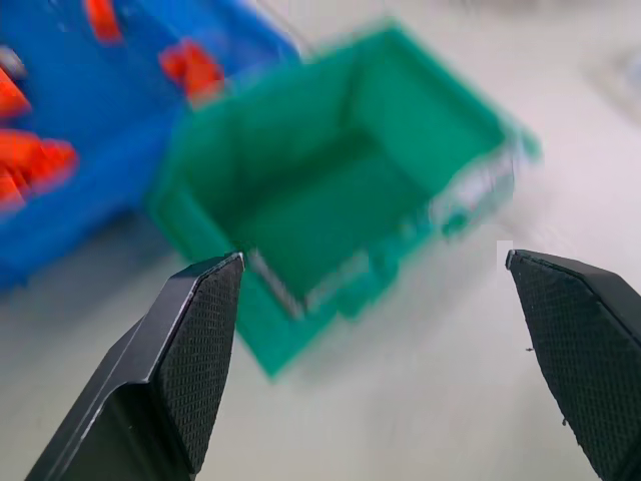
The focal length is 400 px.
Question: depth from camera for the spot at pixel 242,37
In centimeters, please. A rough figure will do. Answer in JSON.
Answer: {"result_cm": 25}

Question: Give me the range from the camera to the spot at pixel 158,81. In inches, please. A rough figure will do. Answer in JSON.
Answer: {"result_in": 11}

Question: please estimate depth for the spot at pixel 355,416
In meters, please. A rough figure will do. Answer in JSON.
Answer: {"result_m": 0.19}

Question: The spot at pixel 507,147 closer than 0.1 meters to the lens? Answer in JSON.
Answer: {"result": false}

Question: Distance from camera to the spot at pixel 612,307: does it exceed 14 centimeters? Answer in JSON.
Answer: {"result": false}

